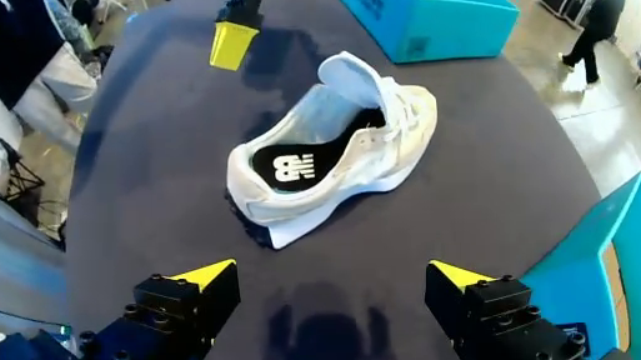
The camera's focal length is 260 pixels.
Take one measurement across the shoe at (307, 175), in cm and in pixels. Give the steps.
True size ≈ 24.4 cm
Edge pixels: (250, 232), (400, 85)
Apparent size = √((400 - 250)² + (232 - 85)²) = 210 px
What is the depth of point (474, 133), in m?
0.38
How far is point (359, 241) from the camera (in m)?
0.29
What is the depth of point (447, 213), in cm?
31.2
